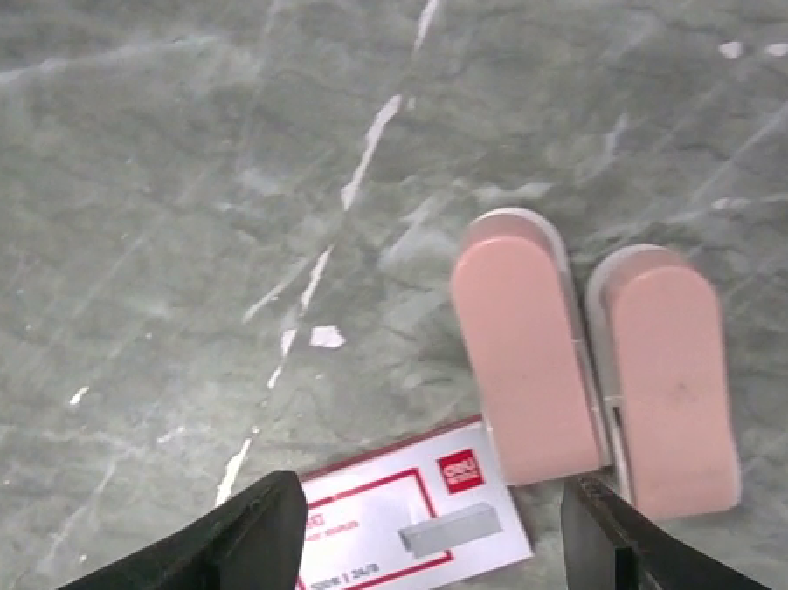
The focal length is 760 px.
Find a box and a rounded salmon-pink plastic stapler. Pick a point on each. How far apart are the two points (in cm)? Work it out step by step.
Box: pixel (411, 510), depth ~ 19.8 cm
Rounded salmon-pink plastic stapler: pixel (509, 278), depth ~ 15.0 cm
Gap across the image ~ 5.7 cm
Depth gap = 19.8 - 15.0 = 4.8 cm
Total distance = sqrt(gap across the image**2 + depth gap**2) = sqrt(5.7**2 + 4.8**2) = 7.5 cm
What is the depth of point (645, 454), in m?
0.166
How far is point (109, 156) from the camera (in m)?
0.198
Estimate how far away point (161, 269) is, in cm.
20.3
